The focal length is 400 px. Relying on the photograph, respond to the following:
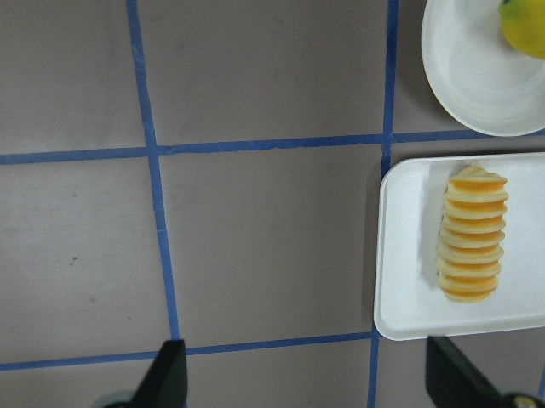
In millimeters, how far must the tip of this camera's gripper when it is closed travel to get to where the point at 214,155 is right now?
270

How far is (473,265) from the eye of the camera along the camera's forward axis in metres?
0.417

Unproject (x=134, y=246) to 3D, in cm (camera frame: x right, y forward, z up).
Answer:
(-14.8, 41.9, -4.5)

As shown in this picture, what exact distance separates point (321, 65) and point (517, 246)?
0.310 metres

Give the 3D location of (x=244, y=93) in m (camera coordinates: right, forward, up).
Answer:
(-0.028, 0.382, 0.107)

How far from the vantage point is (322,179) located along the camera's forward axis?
0.415m

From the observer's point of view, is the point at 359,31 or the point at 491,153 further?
the point at 491,153

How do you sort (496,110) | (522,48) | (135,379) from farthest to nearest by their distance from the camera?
1. (135,379)
2. (496,110)
3. (522,48)

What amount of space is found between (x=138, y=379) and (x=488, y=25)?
53.7cm

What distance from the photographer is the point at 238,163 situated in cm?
40.2

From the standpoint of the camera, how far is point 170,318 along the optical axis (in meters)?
0.449

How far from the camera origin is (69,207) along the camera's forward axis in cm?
40.0

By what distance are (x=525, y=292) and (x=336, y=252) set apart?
0.807ft

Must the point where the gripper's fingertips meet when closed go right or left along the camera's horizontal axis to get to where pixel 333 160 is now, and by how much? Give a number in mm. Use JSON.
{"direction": "right", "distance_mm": 49}

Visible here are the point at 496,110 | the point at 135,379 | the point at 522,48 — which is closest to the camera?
the point at 522,48

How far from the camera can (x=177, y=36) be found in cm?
36.1

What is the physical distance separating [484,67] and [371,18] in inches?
4.91

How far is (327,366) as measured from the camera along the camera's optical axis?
1.603 ft

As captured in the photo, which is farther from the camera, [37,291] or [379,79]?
[37,291]

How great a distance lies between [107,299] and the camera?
0.435m

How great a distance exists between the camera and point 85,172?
0.391 meters

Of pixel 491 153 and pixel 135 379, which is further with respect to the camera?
pixel 135 379

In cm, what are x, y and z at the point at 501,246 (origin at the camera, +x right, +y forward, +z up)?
(26.4, 45.8, -4.9)

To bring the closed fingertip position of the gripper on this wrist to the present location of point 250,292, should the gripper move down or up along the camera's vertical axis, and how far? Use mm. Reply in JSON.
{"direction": "down", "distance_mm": 43}

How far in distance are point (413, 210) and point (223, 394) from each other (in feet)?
1.045

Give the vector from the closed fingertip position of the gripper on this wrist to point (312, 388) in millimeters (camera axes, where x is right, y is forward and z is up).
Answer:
(37, 337, -174)

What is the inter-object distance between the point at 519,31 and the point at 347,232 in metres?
0.249
